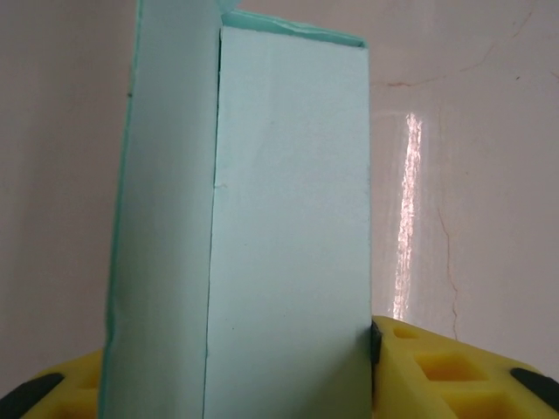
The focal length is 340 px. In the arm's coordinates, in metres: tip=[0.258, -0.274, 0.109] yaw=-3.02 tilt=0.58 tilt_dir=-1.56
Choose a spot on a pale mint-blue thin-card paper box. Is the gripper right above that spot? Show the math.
Pale mint-blue thin-card paper box: pixel (239, 301)
Spot straight below the gripper: (285, 336)
Offset right in the picture ≈ -0.012 m
Offset up in the picture ≈ 0.012 m
Picture right, in the arm's axes = (cos(yaw), sin(yaw)) = (cos(-3.02), sin(-3.02)) = (-0.993, -0.121)
Picture up, in the arm's axes = (-sin(yaw), cos(yaw)) = (0.121, -0.993)
Move = offset right * picture right + offset up * picture up = -0.012 * (-0.993, -0.121) + 0.012 * (0.121, -0.993) = (0.013, -0.010) m
Goal = tip + move = (0.258, -0.274) + (0.013, -0.010) = (0.271, -0.284) m
Length of the move = sqrt(0.013^2 + (-0.010)^2) = 0.016 m
Lined up (within 0.02 m)? 0.016 < 0.02, so yes
